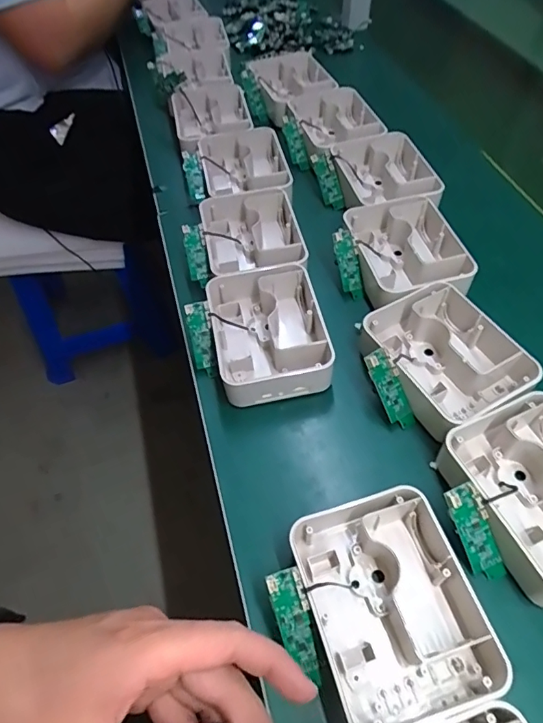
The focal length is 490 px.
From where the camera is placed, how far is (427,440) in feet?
1.32

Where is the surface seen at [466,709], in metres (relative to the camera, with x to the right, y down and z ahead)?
(0.108, 0.193, 0.270)

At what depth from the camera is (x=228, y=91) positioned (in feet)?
2.21

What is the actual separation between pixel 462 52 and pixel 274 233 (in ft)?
2.36

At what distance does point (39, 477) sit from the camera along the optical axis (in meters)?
1.23

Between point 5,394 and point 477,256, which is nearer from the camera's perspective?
point 477,256

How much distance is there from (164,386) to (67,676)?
1.05 metres

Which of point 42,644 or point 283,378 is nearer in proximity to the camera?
point 42,644

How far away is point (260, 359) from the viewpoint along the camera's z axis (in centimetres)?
45.3

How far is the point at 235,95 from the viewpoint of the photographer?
67.9 cm

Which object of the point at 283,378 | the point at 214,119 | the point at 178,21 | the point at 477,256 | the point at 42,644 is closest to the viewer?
the point at 42,644

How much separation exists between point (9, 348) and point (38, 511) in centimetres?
43.4

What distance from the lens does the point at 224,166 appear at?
0.61 meters

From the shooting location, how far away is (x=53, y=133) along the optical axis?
846 millimetres

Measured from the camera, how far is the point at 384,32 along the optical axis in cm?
86.3

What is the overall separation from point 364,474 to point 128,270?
877 millimetres

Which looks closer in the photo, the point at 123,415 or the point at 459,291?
the point at 459,291

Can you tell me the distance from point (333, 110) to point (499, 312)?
36.7cm

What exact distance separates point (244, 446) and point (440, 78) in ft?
2.84

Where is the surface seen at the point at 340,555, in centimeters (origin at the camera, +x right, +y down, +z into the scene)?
(4.9, 13.8, 34.6)

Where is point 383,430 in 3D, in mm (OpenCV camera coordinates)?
(97, 60, 421)

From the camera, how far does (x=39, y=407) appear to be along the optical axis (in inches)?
50.91

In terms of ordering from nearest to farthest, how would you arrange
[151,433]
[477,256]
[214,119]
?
[477,256] < [214,119] < [151,433]
